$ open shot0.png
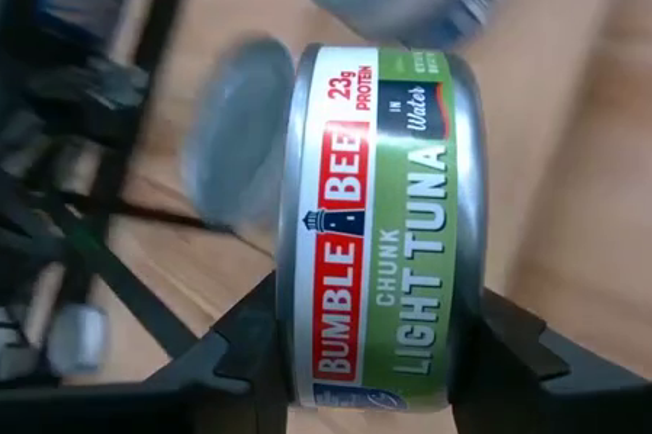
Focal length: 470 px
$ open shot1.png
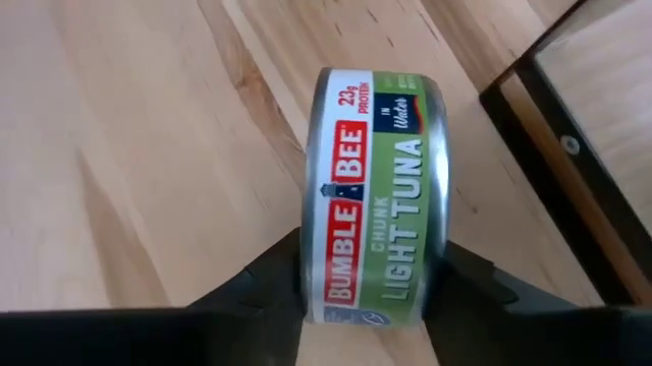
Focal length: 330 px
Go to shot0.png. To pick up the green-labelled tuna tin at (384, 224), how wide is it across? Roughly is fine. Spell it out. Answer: Three centimetres
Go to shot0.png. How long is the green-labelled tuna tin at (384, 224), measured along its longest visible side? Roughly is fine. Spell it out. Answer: Seven centimetres
